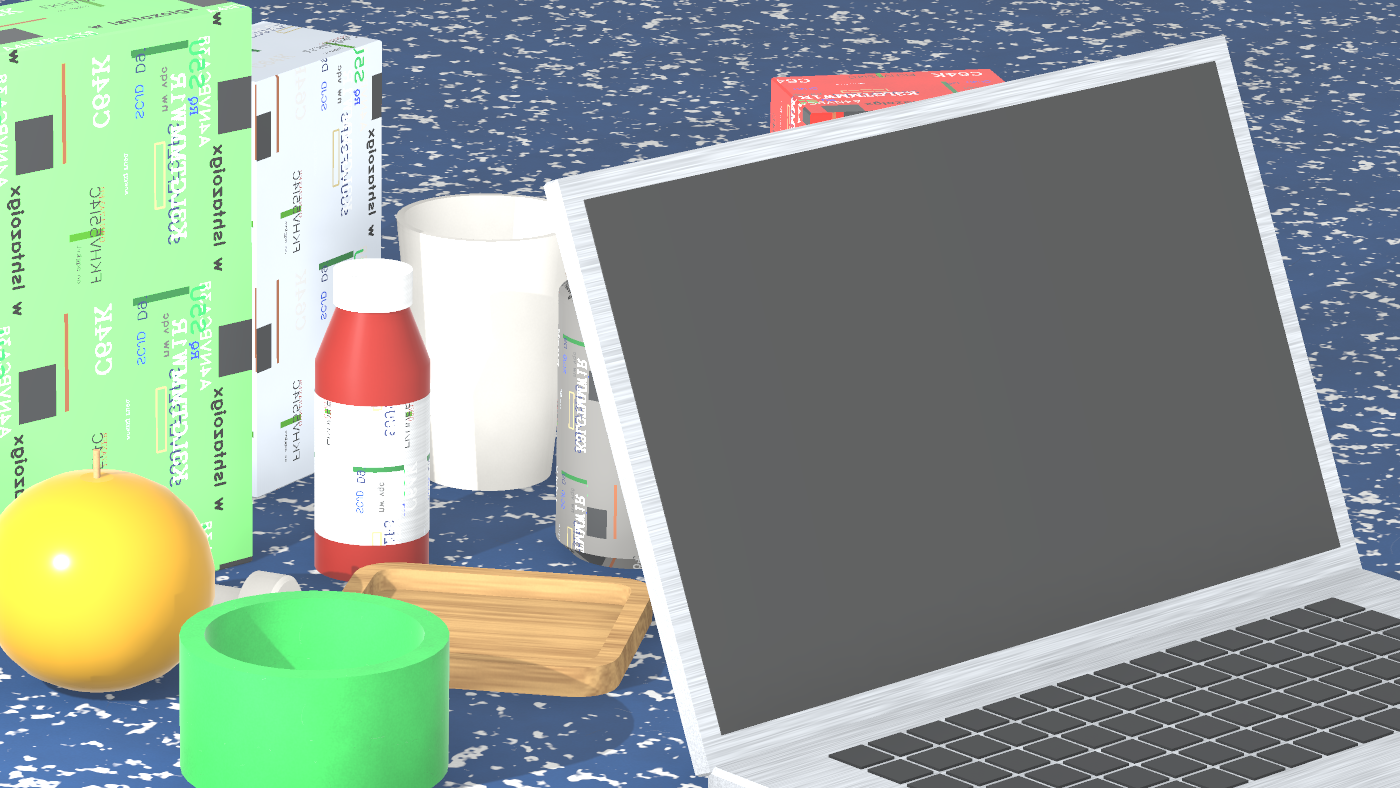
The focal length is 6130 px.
Question: Guess how far the bottle at <371, 424> is from the lens. I need it in m. A rough figure will do.
Answer: 2.3 m

Question: In this image, is the laptop at <985, 447> over 1 m away from the camera? True or false?
Answer: True

Question: Find the distance between the cup at <487, 334> and the camera. I need it in m. A rough figure will do.
Answer: 2.4 m

Question: From this vantage point, how far off is point <918, 626> (m)? A rough figure will do.
Answer: 2.2 m

